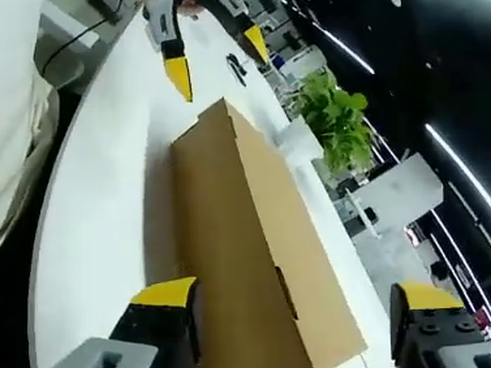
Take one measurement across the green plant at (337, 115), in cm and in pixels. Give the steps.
Actual span ≈ 36.0 cm
Endpoints: (315, 75), (365, 166)
Span in pixels = sqrt((365 - 315)^2 + (166 - 75)^2) = 104 px
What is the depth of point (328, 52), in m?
5.05
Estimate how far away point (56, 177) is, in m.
0.15
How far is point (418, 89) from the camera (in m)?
3.70
